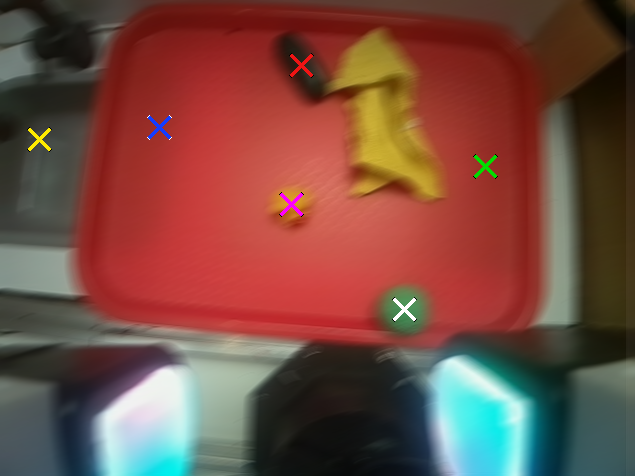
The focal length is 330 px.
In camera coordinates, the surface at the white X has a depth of 25.8 cm.
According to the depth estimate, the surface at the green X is 29.4 cm from the camera.
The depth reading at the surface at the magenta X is 28.1 cm.
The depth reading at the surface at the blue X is 30.8 cm.
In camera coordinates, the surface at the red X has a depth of 29.2 cm.
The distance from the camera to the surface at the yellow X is 31.4 cm.
